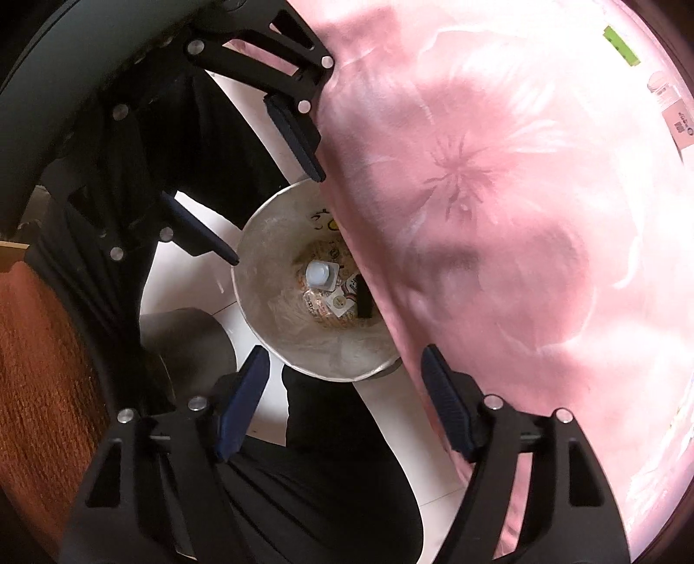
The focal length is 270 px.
The photo places the point at (381,460) at a depth of 257 mm.
In this image, the depth of the point at (290,457) is roughly 238 mm.
Depth-wise, of the point at (312,260) and the point at (159,203), the nearer is the point at (159,203).
From the point at (198,238) to the point at (432,175) it is 114 mm.
